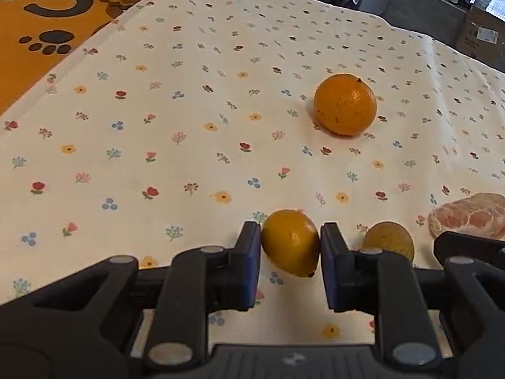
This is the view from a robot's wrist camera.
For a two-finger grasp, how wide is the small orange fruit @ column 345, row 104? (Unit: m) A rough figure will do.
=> About 0.04 m across.
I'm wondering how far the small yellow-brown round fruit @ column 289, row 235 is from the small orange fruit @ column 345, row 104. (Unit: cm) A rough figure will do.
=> About 13 cm.
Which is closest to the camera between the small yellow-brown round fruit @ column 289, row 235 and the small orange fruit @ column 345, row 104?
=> Going with the small yellow-brown round fruit.
